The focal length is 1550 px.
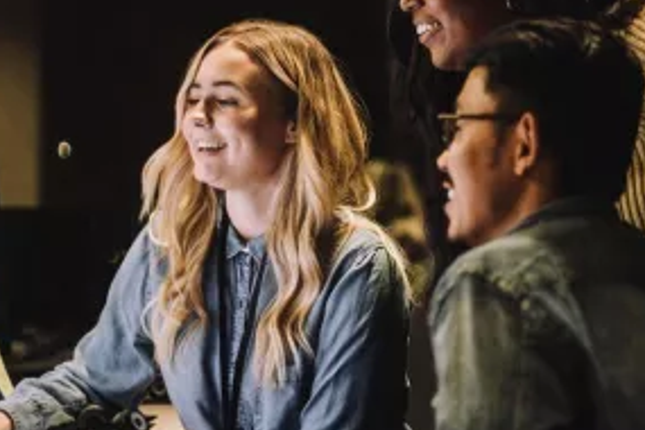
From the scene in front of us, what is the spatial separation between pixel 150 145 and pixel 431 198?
1035 millimetres

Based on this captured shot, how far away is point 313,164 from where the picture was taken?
8.06 feet

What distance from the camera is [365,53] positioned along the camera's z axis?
392 cm

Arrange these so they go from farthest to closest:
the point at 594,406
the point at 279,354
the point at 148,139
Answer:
1. the point at 148,139
2. the point at 279,354
3. the point at 594,406

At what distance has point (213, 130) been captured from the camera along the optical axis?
8.19 ft

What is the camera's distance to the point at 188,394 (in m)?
2.46

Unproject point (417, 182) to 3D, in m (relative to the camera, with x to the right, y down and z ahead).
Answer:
(0.24, -0.08, 3.94)

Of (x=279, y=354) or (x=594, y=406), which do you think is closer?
(x=594, y=406)

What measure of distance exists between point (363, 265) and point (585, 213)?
853 millimetres

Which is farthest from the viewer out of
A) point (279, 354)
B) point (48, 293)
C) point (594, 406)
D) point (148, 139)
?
point (148, 139)

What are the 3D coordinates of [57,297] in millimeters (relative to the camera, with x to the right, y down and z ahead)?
(-547, 170, 3279)

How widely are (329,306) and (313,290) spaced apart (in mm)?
40

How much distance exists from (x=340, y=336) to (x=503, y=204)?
0.76 m

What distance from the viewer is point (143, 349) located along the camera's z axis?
8.64ft

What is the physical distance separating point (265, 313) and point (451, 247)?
52cm

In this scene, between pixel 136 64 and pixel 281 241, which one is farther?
pixel 136 64

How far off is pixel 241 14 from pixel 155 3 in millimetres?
220

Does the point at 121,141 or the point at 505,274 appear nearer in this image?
the point at 505,274

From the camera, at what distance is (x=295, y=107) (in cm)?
253

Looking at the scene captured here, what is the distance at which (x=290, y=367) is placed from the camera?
2.35m

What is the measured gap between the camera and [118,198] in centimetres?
398

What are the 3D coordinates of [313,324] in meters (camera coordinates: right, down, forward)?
(-0.01, 0.17, 2.36)

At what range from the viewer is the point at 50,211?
10.8ft
